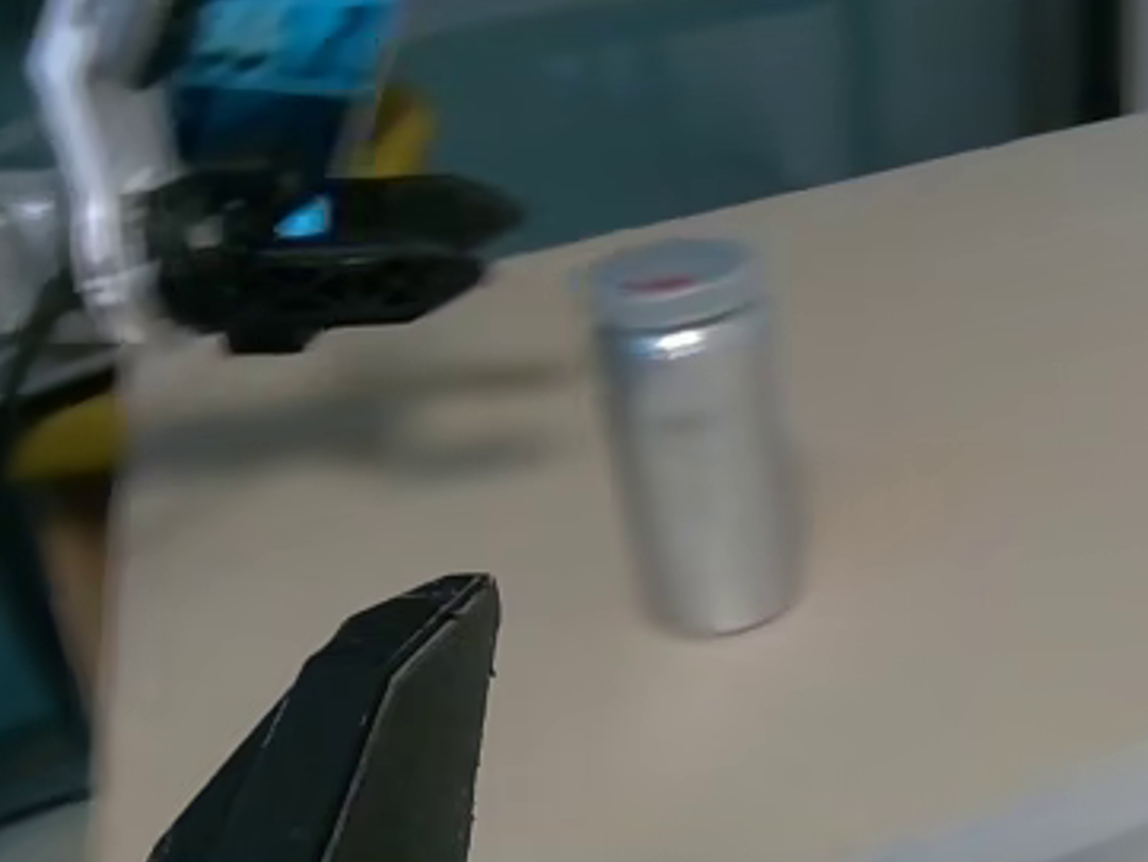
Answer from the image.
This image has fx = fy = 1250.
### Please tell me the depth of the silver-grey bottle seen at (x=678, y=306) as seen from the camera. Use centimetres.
35.6 cm

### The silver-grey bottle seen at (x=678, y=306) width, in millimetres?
52 mm

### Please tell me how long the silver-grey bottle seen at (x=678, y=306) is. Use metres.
0.124 m

